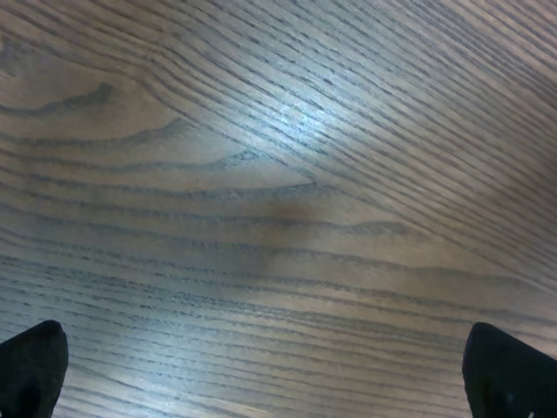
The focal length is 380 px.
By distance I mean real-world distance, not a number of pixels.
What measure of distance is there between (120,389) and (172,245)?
0.076m

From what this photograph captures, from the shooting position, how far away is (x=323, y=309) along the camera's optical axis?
0.185m

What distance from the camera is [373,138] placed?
0.168 metres

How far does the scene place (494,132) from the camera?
0.592 feet

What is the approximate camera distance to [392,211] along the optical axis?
17.9 cm

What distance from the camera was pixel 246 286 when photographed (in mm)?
173

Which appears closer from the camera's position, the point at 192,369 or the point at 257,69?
the point at 257,69

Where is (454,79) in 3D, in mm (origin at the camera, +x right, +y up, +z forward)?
(77, 57, 169)

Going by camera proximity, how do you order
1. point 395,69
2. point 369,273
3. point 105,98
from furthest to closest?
point 369,273, point 395,69, point 105,98

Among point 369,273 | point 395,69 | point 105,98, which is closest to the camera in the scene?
point 105,98

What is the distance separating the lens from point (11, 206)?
5.64 inches

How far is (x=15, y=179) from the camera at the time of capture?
141 millimetres

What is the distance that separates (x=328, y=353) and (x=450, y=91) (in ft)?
0.451

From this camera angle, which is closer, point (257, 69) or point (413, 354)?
point (257, 69)

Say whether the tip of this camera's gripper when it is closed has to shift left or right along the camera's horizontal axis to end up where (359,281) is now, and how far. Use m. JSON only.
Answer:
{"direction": "right", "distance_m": 0.044}

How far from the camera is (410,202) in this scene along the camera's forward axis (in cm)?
18.0

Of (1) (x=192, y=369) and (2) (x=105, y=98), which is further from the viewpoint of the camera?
(1) (x=192, y=369)

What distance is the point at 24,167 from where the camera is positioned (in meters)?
0.141

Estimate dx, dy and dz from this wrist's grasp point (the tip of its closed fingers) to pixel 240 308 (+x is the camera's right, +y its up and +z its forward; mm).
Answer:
(-12, -12, 81)

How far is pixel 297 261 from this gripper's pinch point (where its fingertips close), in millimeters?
82

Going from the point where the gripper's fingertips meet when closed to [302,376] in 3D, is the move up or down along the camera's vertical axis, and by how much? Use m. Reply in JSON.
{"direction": "down", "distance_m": 0.052}

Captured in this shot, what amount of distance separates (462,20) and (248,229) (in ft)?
0.420

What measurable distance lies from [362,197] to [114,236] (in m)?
0.110

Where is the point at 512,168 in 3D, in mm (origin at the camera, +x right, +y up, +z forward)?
(114, 19, 187)

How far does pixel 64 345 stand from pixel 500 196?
195mm

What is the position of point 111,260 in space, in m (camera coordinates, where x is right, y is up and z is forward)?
(-0.071, -0.022, 0.157)

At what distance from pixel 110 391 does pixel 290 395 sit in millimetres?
88
